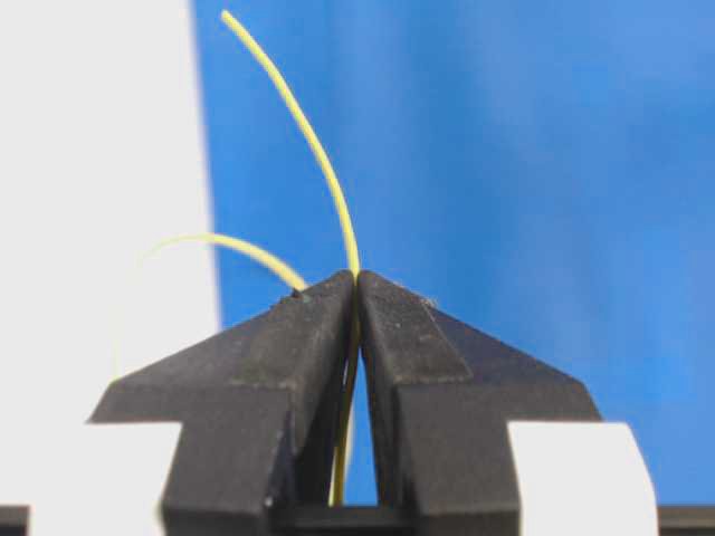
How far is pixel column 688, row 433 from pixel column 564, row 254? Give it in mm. 85 millimetres.
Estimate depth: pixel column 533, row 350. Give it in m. 0.273 metres.
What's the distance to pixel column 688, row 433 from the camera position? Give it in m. 0.275 metres.
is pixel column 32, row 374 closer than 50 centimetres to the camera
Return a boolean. True
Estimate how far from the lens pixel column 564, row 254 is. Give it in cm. 27.5 centimetres.
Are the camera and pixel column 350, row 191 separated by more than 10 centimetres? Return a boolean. True
